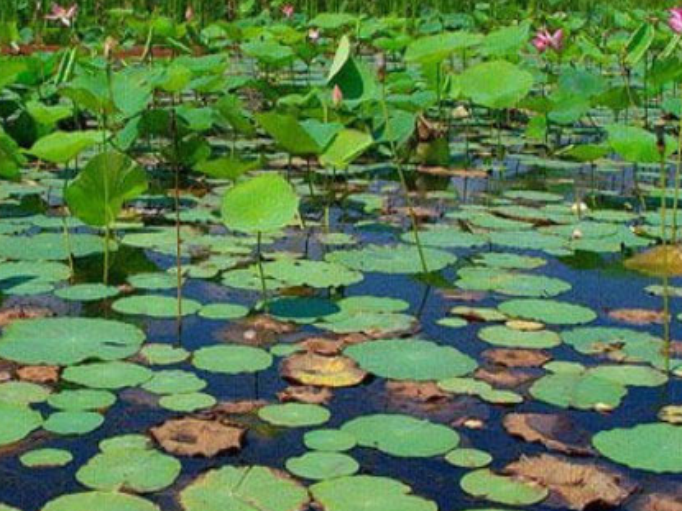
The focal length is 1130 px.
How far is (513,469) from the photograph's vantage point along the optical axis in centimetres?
141

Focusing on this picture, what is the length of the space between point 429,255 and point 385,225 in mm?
312

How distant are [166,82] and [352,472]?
207cm

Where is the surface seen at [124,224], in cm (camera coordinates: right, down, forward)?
(-51, -7, 266)

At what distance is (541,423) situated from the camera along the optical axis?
1.56 metres

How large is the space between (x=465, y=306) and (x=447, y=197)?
1047 mm

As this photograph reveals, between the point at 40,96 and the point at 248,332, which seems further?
the point at 40,96

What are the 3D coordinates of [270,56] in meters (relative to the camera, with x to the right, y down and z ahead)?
(-0.25, -0.72, 4.06)

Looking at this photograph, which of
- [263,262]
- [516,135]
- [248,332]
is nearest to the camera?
[248,332]

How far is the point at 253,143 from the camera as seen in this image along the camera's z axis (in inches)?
155

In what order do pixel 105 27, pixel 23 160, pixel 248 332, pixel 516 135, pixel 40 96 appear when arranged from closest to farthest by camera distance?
pixel 248 332
pixel 23 160
pixel 40 96
pixel 516 135
pixel 105 27

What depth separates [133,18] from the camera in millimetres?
5895

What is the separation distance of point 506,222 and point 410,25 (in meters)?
3.67

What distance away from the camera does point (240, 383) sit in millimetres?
1699

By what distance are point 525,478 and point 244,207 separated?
0.90 metres

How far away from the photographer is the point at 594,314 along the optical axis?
2061mm

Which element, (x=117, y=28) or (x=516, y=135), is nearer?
(x=516, y=135)

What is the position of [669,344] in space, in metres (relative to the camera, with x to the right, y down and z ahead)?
(0.55, 0.15, 1.89)

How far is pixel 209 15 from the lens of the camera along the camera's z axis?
26.4ft

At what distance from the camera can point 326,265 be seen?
2.30 m

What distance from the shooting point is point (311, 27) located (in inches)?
232

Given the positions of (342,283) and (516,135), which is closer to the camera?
(342,283)

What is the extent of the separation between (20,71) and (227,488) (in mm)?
2430
